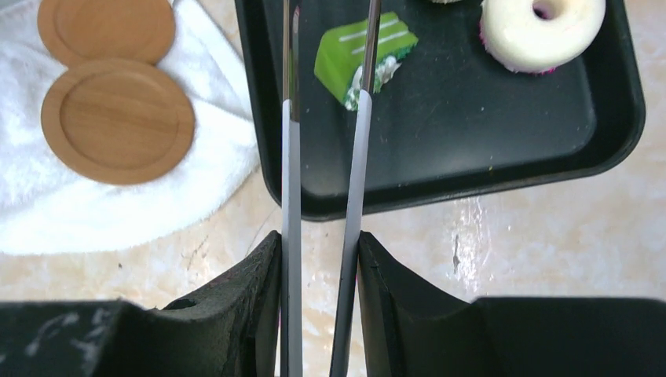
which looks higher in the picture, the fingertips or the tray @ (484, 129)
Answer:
The tray @ (484, 129).
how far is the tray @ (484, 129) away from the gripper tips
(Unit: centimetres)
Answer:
15.3 centimetres.
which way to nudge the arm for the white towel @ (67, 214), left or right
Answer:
Left.
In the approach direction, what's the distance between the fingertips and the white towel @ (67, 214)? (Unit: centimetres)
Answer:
6.3 centimetres.
